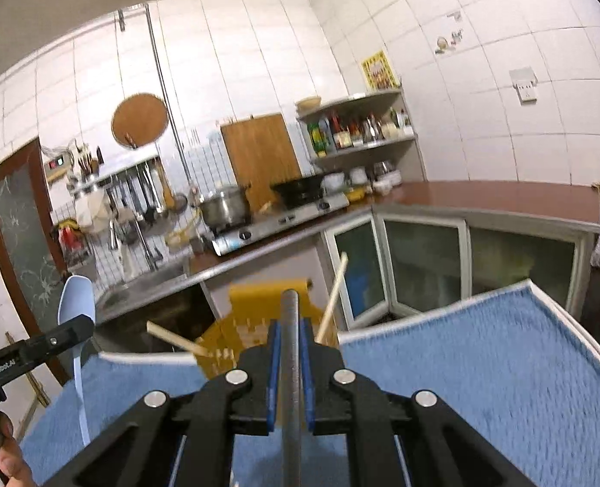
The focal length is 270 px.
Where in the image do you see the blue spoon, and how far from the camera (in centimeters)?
(76, 298), 15.1 centimeters

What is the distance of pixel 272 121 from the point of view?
64.86 inches

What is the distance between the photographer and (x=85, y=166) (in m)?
1.12

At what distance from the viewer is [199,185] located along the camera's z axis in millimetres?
1512

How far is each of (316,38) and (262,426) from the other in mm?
2431

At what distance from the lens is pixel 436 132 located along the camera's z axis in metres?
1.39

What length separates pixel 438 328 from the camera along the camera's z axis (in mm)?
368

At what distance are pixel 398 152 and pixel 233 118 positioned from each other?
3.748 feet

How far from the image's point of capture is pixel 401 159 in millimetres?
1728

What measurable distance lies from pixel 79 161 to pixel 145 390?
1.45 m

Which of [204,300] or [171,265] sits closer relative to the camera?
[204,300]

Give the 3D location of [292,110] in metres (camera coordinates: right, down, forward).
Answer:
(-0.045, -0.942, 1.719)

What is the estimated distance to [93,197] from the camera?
3.662 ft

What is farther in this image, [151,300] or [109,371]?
[151,300]

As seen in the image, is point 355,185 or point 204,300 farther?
point 355,185

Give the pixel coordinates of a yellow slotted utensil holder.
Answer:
[261,313]

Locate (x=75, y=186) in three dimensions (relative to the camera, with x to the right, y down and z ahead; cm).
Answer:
(-127.2, -35.1, 109.2)

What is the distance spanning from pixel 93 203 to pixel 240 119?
103.8 cm

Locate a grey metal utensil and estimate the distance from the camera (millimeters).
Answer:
(291, 318), 125 millimeters

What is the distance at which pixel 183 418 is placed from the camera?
59mm
